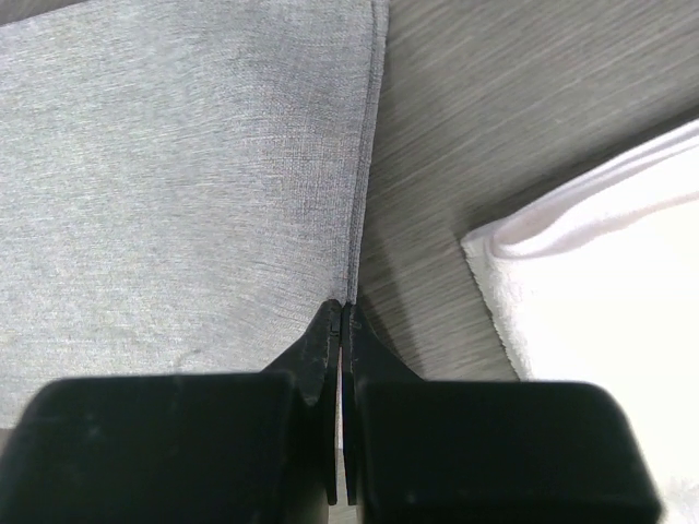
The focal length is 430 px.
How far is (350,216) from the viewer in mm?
206

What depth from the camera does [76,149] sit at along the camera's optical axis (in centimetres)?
22.7

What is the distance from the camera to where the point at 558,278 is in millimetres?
159

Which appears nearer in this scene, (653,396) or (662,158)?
(662,158)

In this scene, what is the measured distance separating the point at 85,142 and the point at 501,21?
0.211 meters

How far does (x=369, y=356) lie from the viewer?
9.4 centimetres

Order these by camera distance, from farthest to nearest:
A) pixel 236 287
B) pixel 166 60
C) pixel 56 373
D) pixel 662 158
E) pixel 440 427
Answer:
pixel 56 373
pixel 236 287
pixel 166 60
pixel 662 158
pixel 440 427

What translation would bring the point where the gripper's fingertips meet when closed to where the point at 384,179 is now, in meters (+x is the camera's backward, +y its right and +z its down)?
(-0.047, 0.018, -0.056)

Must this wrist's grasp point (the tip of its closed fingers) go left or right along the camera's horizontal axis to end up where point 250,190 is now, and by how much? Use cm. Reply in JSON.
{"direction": "left", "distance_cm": 4.7}

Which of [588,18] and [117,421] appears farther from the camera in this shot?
[588,18]

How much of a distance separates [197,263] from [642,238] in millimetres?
207

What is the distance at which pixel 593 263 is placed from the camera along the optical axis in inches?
6.12

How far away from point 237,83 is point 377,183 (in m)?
0.079

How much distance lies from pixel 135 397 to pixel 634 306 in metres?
0.177

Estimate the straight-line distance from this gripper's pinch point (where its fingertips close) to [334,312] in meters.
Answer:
0.020

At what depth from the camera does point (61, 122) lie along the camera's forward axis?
0.224 m

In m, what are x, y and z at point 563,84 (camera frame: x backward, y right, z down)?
(-0.168, 0.084, -0.070)

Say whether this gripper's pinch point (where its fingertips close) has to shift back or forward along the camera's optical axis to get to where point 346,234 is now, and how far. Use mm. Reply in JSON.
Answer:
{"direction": "forward", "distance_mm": 60}

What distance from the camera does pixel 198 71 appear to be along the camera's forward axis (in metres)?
0.198

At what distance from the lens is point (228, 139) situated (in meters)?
0.207

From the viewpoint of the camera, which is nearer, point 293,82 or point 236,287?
point 293,82

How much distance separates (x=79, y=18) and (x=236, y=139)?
0.093m

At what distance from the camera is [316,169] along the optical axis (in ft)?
0.663

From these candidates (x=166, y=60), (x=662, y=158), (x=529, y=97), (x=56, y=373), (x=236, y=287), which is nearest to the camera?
(x=662, y=158)

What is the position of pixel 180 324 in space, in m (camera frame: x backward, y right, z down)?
(-0.253, -0.101, 0.038)

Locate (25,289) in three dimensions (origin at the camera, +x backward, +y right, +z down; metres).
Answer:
(-0.270, -0.208, 0.018)

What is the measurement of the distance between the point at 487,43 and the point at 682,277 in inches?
4.52
